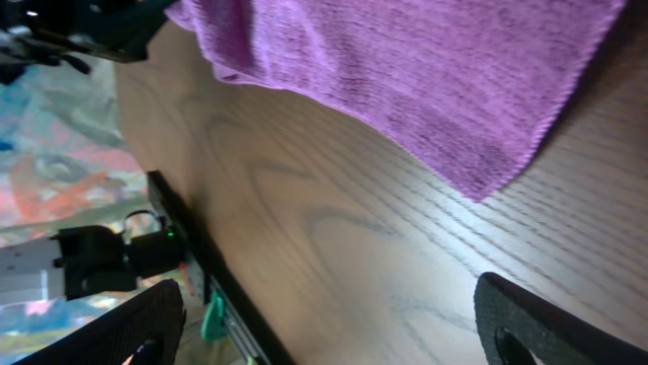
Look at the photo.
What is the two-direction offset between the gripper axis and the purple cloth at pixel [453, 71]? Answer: Right: 57 mm; up: 56 mm
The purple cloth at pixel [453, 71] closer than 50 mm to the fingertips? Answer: Nope
